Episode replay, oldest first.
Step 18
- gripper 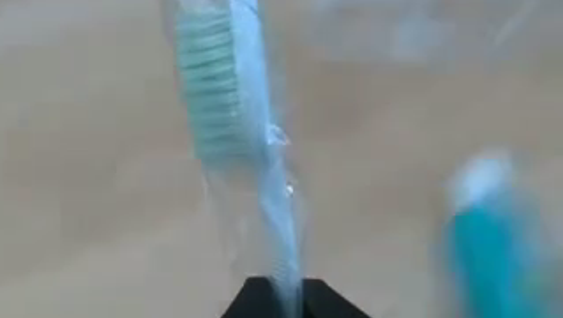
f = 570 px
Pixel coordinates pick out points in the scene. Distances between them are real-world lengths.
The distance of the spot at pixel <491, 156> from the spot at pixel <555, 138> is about 4.1 cm.
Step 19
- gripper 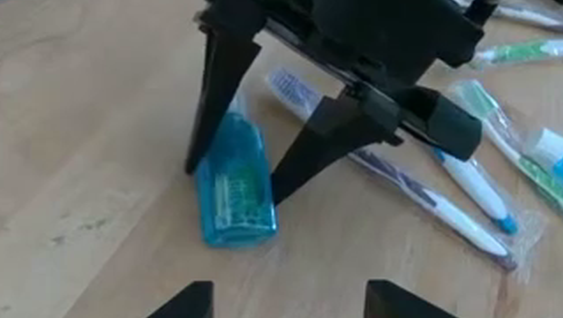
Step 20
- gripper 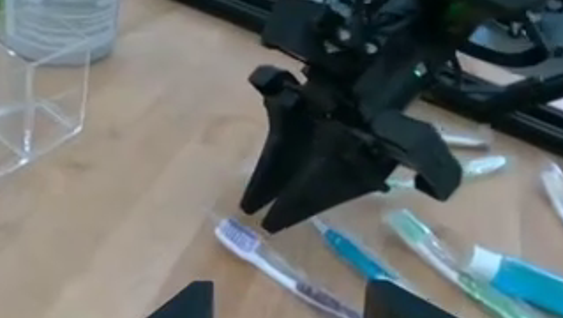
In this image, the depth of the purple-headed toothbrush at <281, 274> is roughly 36.9 cm.
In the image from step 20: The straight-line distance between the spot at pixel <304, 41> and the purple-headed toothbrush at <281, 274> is 14.7 cm.
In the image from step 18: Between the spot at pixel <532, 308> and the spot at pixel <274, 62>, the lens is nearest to the spot at pixel <532, 308>.
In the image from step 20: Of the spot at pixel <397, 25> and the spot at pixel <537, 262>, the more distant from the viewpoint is the spot at pixel <537, 262>.
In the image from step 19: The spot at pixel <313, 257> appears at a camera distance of 29.3 cm.
